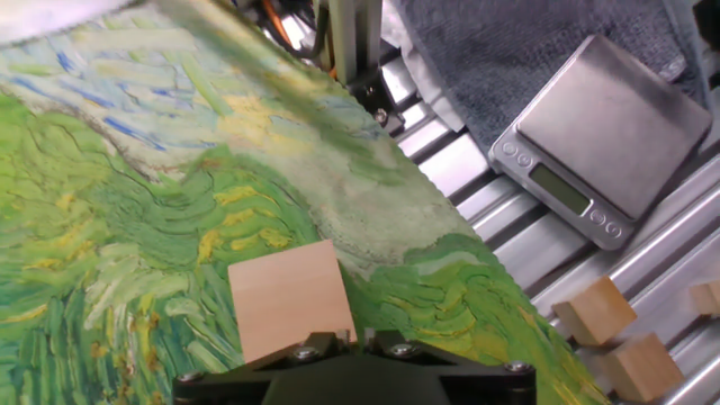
1. What's the range from the camera to the lone wooden block at (291, 298)? Reply in plain English.
Looks like 27.9 cm.
2. From where this photo was taken, how far away is the flat silver digital scale at (595, 134)? Reply in plain English.
Looks like 35.0 cm.
3. From where this photo was taken, how far away is the grey towel at (494, 56)? Reply in plain English.
I'd say 37.4 cm.
4. Please report the distance between the lens and the point at (582, 309). Reply in plain English.
The camera is 31.1 cm from the point at (582, 309).
5. What's the distance from my viewpoint to the point at (437, 137)? Reply in plain English.
37.2 cm or so.
6. Quick one: depth of the point at (264, 235)? Reply in plain English.
Maybe 34.4 cm.
7. From this vantage point, how far off is the point at (434, 191)? Reply in plain English.
Close to 34.6 cm.
8. Estimate the true distance between the lone wooden block at (291, 298) and the grey towel at (494, 56). Reply in plain English.
About 22.9 cm, straight-line.
